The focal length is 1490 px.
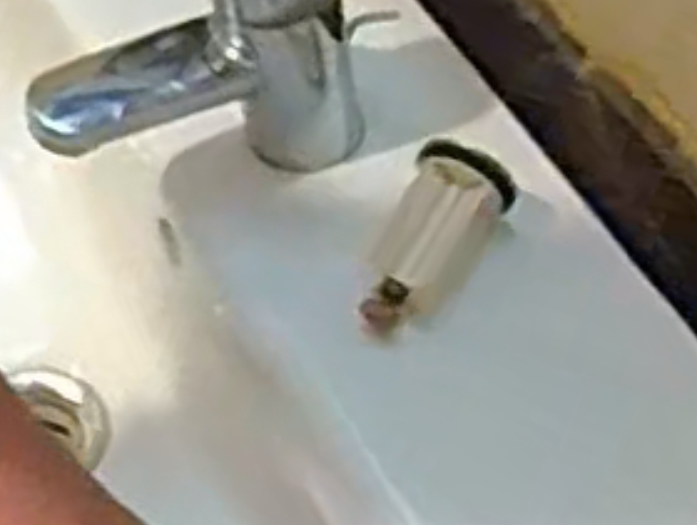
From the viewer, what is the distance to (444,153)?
1.761 ft

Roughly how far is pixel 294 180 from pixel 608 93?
13.6 cm

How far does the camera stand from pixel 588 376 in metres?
0.526

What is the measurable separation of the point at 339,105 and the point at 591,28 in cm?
13.9

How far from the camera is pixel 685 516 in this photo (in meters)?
0.490

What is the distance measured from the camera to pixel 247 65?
51.7 centimetres

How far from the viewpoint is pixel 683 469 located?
501mm

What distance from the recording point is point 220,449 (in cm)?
64.5

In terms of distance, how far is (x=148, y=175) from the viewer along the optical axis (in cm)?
66.1

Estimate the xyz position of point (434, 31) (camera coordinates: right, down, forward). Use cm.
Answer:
(3.5, -9.6, 62.3)

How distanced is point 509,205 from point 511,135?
0.158 ft

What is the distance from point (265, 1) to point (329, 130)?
82 millimetres

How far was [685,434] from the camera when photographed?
1.667 ft

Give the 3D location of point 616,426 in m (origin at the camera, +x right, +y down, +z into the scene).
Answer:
(0.090, 0.055, 0.513)

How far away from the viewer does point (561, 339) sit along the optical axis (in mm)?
534

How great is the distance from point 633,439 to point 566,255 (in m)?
0.075

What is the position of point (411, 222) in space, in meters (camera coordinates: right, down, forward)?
(0.022, -0.014, 0.537)
